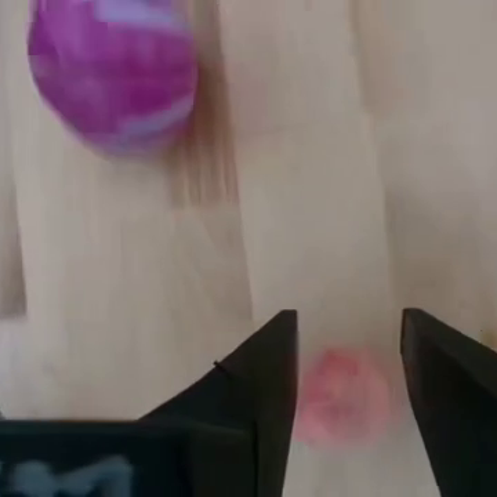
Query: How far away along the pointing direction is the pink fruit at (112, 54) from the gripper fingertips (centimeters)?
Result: 2.7 cm
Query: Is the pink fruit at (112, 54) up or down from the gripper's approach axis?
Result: up
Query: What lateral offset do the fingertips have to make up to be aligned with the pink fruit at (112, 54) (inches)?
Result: left 2.3 in
